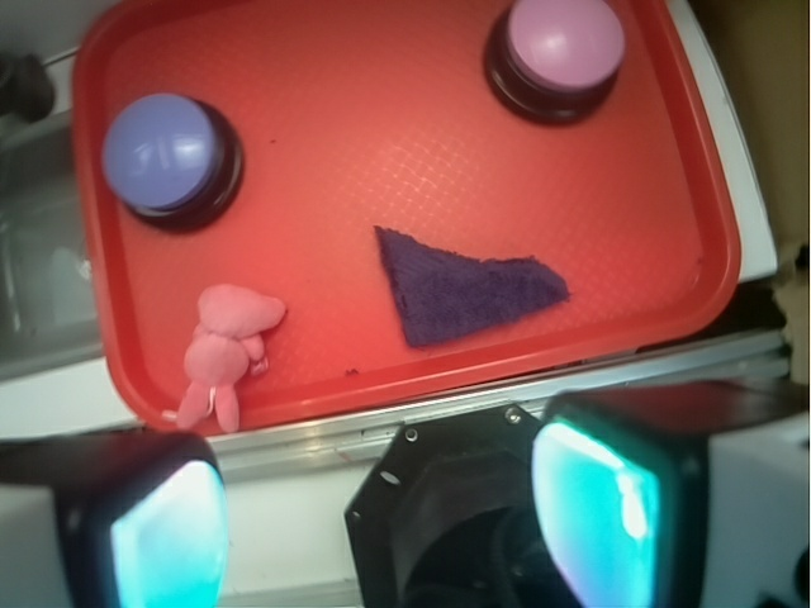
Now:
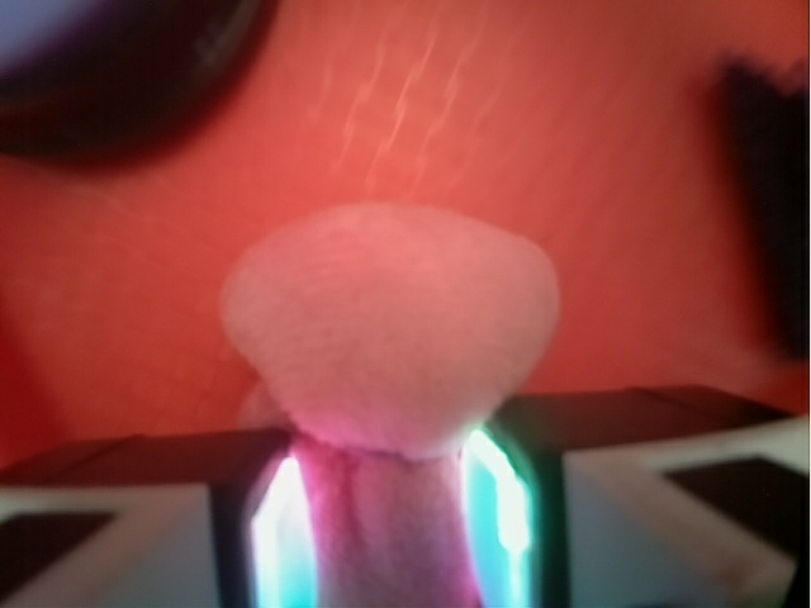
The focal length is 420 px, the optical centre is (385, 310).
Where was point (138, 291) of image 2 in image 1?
[172, 270]
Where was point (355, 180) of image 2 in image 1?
[253, 245]
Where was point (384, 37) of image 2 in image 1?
[272, 200]
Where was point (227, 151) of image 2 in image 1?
[213, 228]
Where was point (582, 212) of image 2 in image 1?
[331, 270]
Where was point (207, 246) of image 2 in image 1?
[199, 259]
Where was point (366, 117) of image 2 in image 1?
[261, 225]
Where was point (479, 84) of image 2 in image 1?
[301, 220]
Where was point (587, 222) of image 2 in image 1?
[333, 274]
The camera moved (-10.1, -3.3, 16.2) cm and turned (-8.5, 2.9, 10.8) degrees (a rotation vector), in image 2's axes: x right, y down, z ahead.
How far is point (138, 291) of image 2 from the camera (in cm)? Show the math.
Match in image 1: (172, 270)
Lens distortion: small
Without the rotation = (172, 270) rotated by (8.5, -2.9, -10.8) degrees = (130, 249)
Parallax in y = 249 - 291 = -42 px
Pixels from centre = 249 - 310 = -61 px
Depth = (focal length * move down - pixels from centre * move ahead) / parallax = (420 * (-3.3) - (-61) * 16.2) / (-42) = (-1386 - (-988.2)) / (-42) = -397.8 / (-42) = 9.5 cm
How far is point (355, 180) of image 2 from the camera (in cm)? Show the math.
Match in image 1: (253, 245)
Lens distortion: small
Without the rotation = (253, 245) rotated by (8.5, -2.9, -10.8) degrees = (208, 207)
Parallax in x = 208 - 355 = -147 px
Pixels from centre = 208 - 385 = -177 px
Depth = (focal length * move right - pixels from centre * move ahead) / parallax = (420 * (-10.1) - (-177) * 16.2) / (-147) = (-4242 - (-2867.4)) / (-147) = -1374.6 / (-147) = 9.4 cm
